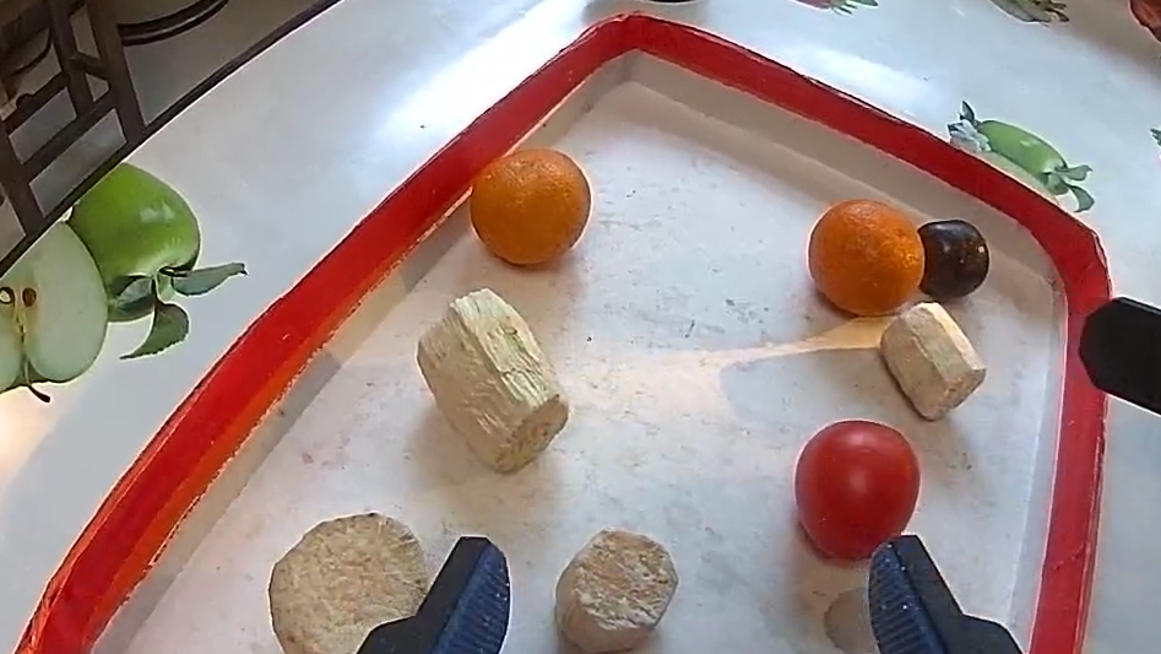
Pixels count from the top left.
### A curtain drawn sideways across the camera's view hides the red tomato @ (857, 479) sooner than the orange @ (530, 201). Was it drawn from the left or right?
Right.

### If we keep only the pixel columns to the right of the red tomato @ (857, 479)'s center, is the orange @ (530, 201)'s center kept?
No.

